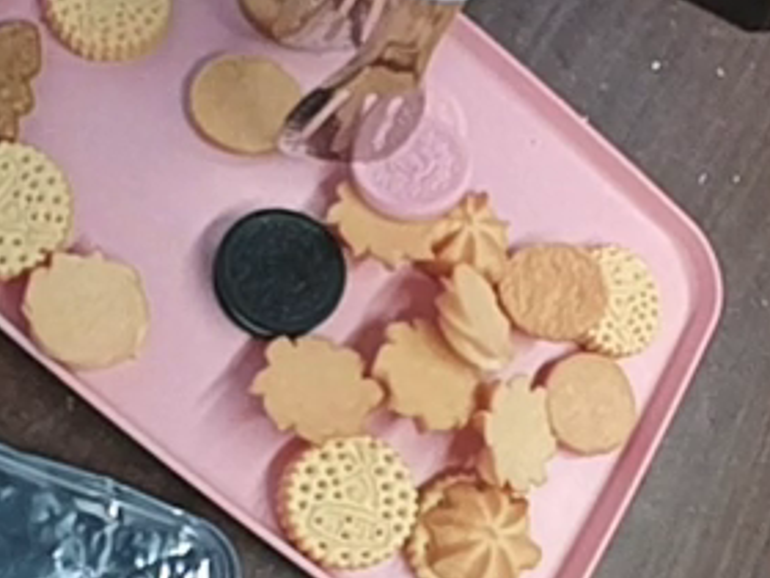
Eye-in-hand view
<question>Which way should the wrist camera pan, left or right, to bring the brown cookie at <551, 287> to the middle of the image?</question>
<answer>right</answer>
<question>If a pointer moved straight across the picture from left to right, would it pass the tan flower cookie at <314, 389> before the brown cookie at <551, 287>?</question>
<answer>yes</answer>
